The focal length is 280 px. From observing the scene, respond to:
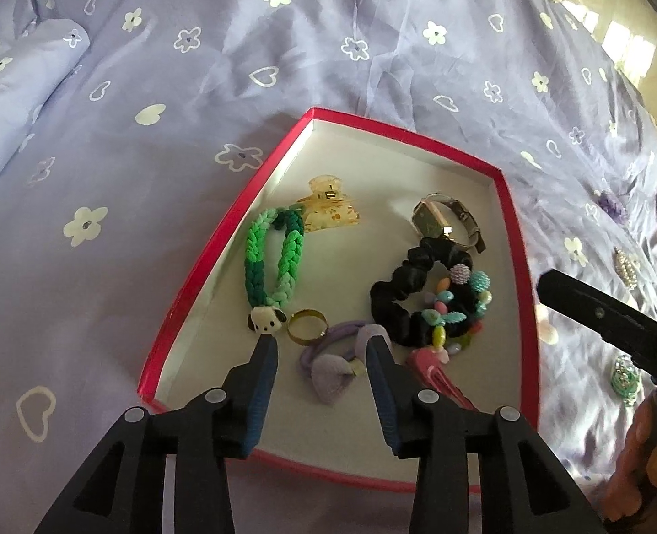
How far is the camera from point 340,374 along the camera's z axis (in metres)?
0.137

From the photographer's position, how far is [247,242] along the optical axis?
0.169 metres

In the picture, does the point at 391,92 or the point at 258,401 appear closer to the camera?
the point at 258,401

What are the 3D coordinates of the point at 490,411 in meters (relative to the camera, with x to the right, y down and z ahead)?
(0.102, 0.089, 0.138)

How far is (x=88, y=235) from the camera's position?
0.516 feet

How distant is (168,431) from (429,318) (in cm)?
13.8

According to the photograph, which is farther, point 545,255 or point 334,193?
point 545,255

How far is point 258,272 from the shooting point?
0.160 meters

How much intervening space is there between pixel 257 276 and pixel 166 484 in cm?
12.9

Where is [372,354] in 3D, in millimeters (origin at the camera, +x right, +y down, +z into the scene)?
(18, 35, 108)

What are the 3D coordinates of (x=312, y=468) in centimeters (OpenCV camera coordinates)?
(-0.7, 9.1, 10.4)

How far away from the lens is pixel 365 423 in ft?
0.431

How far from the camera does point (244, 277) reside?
0.169m

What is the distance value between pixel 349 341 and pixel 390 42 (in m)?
0.409

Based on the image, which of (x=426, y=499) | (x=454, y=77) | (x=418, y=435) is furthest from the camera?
(x=454, y=77)

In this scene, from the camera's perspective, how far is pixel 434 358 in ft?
0.466

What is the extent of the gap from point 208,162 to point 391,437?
232 mm

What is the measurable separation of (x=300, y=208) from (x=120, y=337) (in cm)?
14.4

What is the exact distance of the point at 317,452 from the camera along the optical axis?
119 mm

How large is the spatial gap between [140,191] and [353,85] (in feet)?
0.904

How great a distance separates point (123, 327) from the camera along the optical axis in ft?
0.437

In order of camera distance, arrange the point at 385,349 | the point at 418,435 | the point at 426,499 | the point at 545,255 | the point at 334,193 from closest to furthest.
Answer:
1. the point at 426,499
2. the point at 418,435
3. the point at 385,349
4. the point at 334,193
5. the point at 545,255

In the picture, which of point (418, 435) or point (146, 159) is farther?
point (146, 159)
